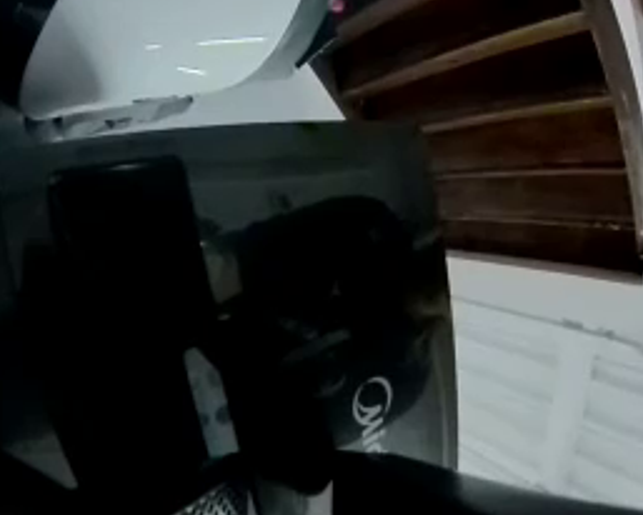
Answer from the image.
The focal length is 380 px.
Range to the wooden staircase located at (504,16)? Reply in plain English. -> The wooden staircase located at (504,16) appears at a camera distance of 1.07 m.
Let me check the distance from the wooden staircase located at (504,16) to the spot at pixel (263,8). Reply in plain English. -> The Euclidean distance from the wooden staircase located at (504,16) to the spot at pixel (263,8) measures 1.07 m.
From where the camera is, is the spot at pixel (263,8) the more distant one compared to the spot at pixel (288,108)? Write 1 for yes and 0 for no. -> 0
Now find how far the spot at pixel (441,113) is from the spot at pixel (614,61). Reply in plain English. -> The real-world distance between the spot at pixel (614,61) and the spot at pixel (441,113) is approximately 0.75 m.
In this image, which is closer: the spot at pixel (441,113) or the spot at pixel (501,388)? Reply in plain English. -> Between the spot at pixel (501,388) and the spot at pixel (441,113), the nearer to the camera turns out to be the spot at pixel (441,113).
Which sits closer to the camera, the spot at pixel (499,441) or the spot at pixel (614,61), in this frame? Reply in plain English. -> Weighing the spot at pixel (499,441) against the spot at pixel (614,61) for camera distance, the nearer is the spot at pixel (614,61).
